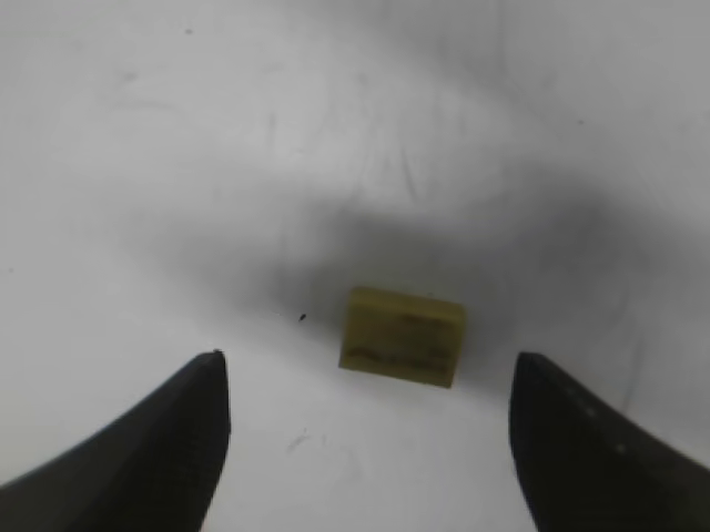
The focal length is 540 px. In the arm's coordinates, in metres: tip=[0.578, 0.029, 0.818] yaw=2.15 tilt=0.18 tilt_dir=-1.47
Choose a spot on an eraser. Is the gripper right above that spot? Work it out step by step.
Eraser: at (402, 336)
Where the gripper would land: (382, 350)
Gap right in the picture ≈ 0.006 m
Gap up in the picture ≈ 0.005 m
Picture right, in the arm's axes = (cos(yaw), sin(yaw)) = (cos(2.15), sin(2.15)) = (-0.547, 0.837)
Picture up, in the arm's axes = (-sin(yaw), cos(yaw)) = (-0.837, -0.547)
Move = gap right × picture right + gap up × picture up = 0.006 × (-0.547, 0.837) + 0.005 × (-0.837, -0.547) = (-0.007, 0.002) m
Target = tip + move = (0.578, 0.029) + (-0.007, 0.002) = (0.571, 0.031) m
Distance to move = √((-0.007)² + 0.002²) = 0.007 m
Lined up (within 0.02 m)? 0.007 < 0.02, so yes
